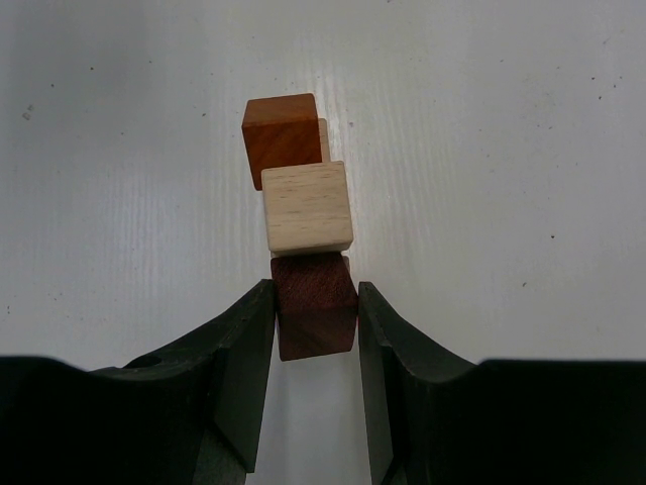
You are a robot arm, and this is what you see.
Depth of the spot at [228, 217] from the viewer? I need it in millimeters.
The camera is separated from the spot at [228, 217] by 211 millimetres.

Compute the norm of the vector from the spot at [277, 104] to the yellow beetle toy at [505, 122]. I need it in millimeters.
I don't see the yellow beetle toy anywhere in the frame.

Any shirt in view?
no

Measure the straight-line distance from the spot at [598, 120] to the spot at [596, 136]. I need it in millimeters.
The actual distance between the spot at [598, 120] and the spot at [596, 136] is close to 10 millimetres.

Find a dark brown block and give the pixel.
[314, 318]

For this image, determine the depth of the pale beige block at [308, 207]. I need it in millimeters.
From the lens, the pale beige block at [308, 207] is about 138 millimetres away.

